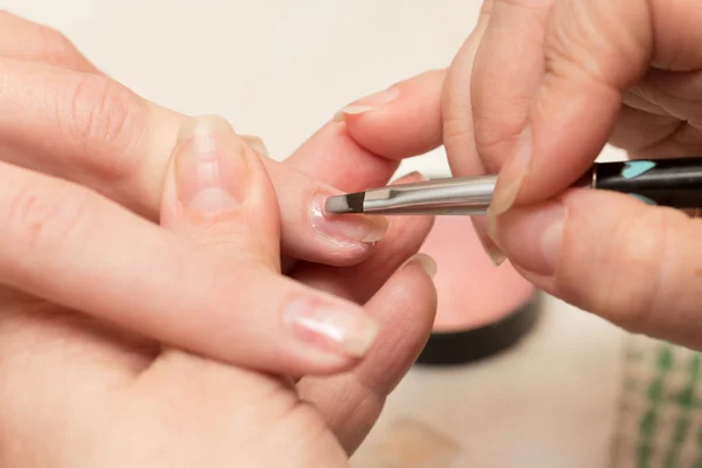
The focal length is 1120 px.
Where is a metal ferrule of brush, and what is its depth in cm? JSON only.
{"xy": [433, 197], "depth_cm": 20.0}
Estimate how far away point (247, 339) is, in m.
0.181
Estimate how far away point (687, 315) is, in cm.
18.0
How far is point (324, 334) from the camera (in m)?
0.178
